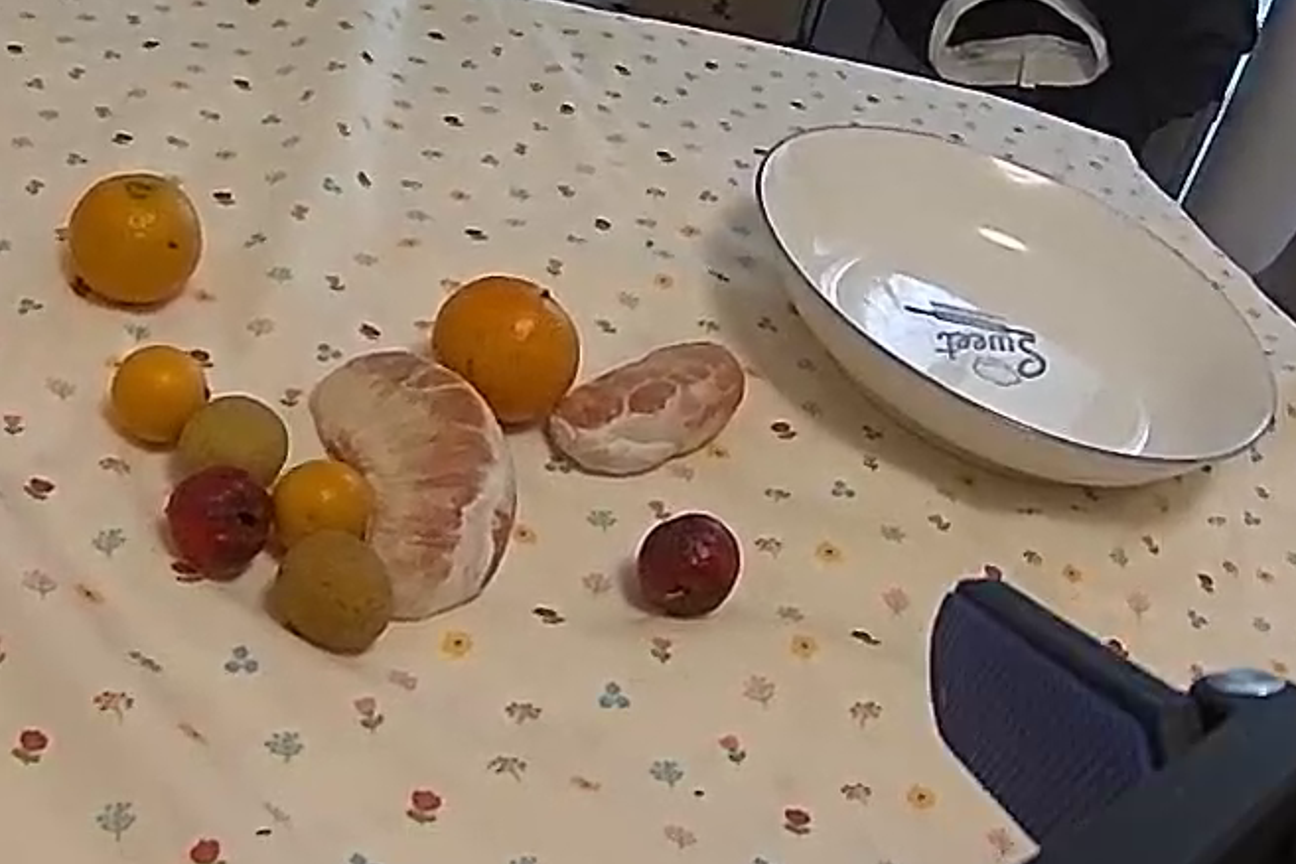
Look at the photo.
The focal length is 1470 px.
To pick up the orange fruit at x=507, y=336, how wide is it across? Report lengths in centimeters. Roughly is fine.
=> 4 cm
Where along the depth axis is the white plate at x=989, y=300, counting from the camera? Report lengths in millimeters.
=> 543 mm
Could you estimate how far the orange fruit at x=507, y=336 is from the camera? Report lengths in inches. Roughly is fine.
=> 16 in
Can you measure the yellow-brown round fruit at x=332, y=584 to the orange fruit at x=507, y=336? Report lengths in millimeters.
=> 106 mm
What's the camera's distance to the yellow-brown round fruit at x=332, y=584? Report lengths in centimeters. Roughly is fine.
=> 32 cm
